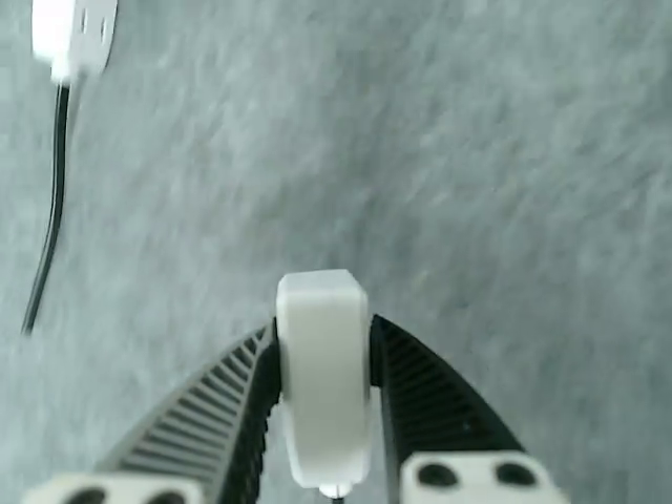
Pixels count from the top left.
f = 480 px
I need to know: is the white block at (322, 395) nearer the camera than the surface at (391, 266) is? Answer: yes
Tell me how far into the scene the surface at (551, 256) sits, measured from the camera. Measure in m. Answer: 0.142
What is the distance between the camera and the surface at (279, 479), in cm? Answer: 18.6
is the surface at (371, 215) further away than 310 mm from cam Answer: no
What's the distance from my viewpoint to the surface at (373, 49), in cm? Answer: 14.9
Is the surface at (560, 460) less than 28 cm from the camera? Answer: yes
